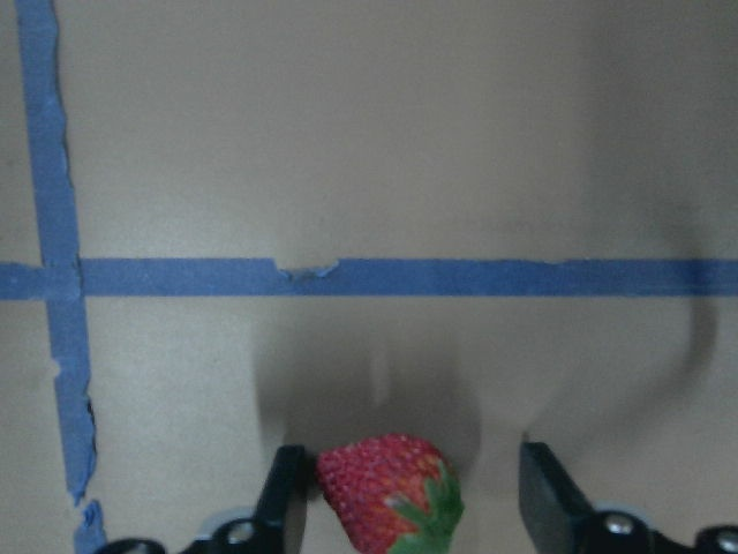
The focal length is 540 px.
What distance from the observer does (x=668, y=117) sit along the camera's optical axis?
0.436 ft

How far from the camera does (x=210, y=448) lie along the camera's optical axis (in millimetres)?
148

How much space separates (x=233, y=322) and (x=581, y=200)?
96 mm

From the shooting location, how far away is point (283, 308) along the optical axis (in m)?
0.14

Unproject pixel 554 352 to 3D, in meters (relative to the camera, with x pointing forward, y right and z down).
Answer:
(0.145, 0.050, 0.020)

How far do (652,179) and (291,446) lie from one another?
0.12 meters

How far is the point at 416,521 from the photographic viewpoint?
0.397 feet

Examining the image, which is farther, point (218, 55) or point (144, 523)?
point (144, 523)

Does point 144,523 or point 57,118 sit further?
point 144,523

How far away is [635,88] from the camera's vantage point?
0.432 ft

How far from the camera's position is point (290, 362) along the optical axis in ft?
0.47

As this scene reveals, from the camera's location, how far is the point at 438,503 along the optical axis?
0.12 metres

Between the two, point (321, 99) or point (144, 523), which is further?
point (144, 523)

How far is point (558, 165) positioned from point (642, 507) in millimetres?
102

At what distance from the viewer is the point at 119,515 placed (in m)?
0.15

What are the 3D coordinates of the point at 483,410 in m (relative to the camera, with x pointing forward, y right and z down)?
(0.148, 0.031, 0.036)

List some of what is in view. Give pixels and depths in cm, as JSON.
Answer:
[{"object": "strawberry", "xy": [388, 498], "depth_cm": 12.2}]

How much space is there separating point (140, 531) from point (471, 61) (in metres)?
0.16
